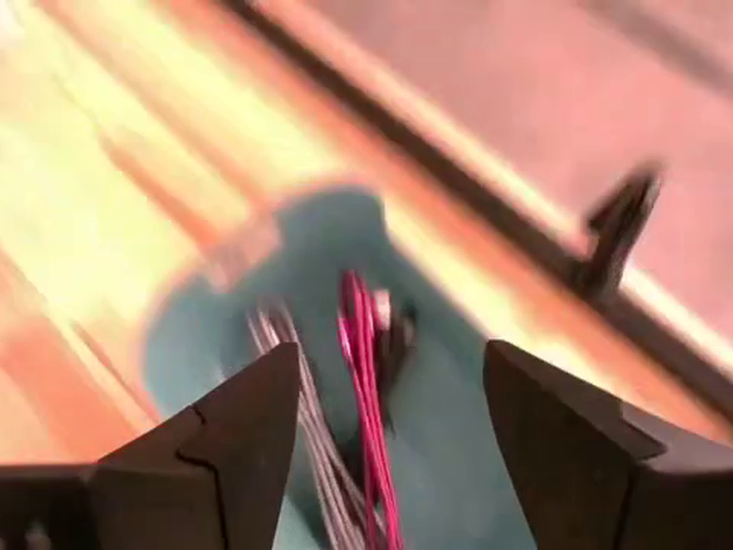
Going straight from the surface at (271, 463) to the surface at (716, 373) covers 31 cm.
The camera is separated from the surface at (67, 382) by 28 cm.
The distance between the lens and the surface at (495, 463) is 28 cm.
